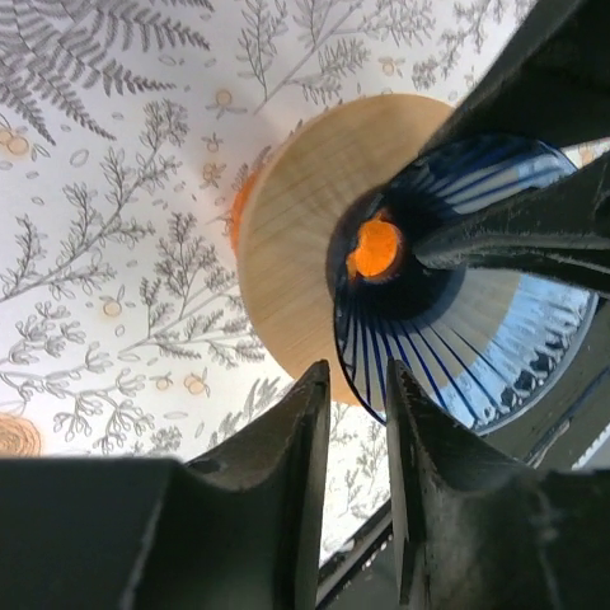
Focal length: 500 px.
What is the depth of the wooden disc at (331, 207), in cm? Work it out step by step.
Physical size ~ 9.8 cm
Edge pixels: (281, 365), (367, 98)
Size in pixels = sqrt((367 - 281)**2 + (365 - 98)**2) = 281 px
Distance = focal length * physical size / size in pixels = 500 * 9.8 / 281 = 17.4 cm
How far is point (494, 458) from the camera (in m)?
0.078
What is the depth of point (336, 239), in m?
0.176
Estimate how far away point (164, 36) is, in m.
0.261
